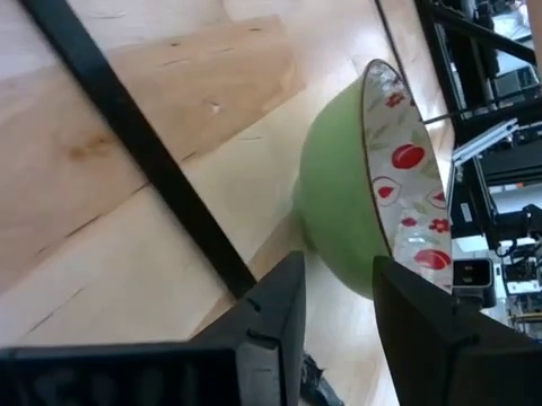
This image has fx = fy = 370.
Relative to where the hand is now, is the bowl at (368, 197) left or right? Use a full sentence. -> To line up with the bowl, the gripper must shift right.
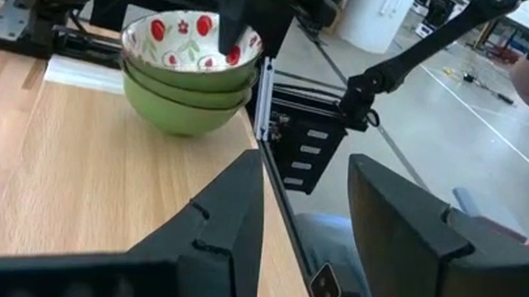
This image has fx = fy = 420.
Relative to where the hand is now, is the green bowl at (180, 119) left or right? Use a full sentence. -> To line up with the green bowl at (180, 119), the gripper must shift left.
